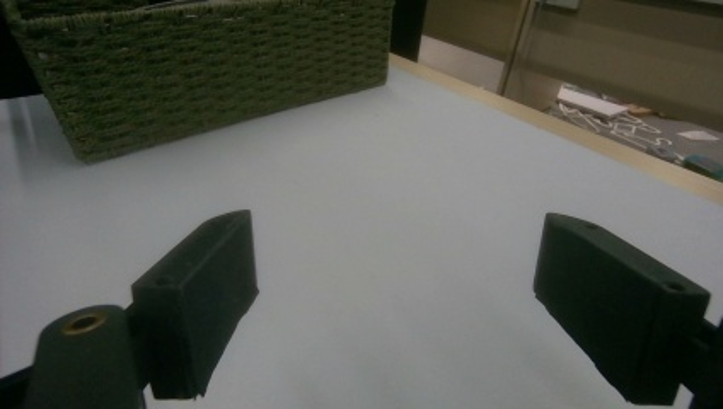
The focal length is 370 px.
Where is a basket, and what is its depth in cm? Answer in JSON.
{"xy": [154, 75], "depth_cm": 33.5}
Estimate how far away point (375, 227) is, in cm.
28.7
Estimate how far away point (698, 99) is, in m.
1.181
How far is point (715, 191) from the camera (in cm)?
37.3
